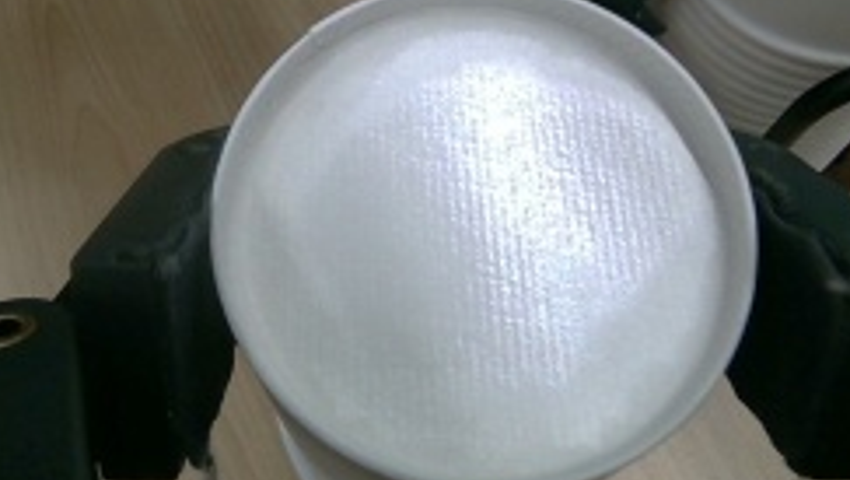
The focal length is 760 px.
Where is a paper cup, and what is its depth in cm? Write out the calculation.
Location: (484, 229)
Endpoints: (306, 39), (634, 454)
Apparent span = √((634 - 306)² + (454 - 39)²) = 529 px
True span ≈ 5.3 cm
Depth = focal length × true span / apparent span = 760 × 5.3 / 529 = 7.6 cm
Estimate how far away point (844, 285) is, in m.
0.070
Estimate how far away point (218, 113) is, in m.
0.306
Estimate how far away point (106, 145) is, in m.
0.304
